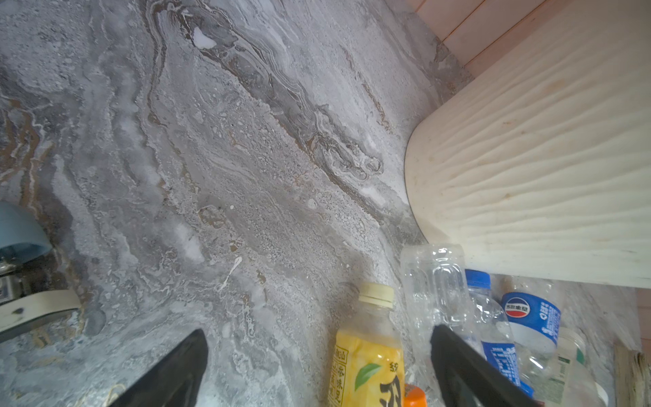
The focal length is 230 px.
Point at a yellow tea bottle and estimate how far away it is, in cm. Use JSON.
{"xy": [367, 379], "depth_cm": 16.7}
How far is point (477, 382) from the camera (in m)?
0.068
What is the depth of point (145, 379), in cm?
6.7
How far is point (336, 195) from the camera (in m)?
0.248
